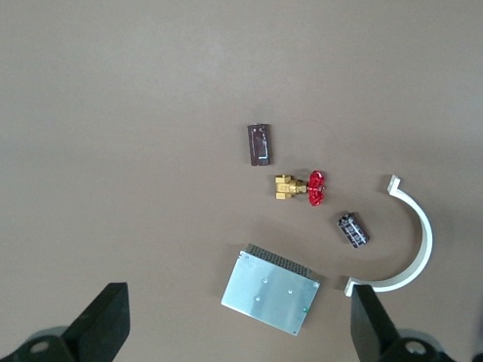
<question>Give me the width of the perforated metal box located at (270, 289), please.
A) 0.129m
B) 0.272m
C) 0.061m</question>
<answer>A</answer>
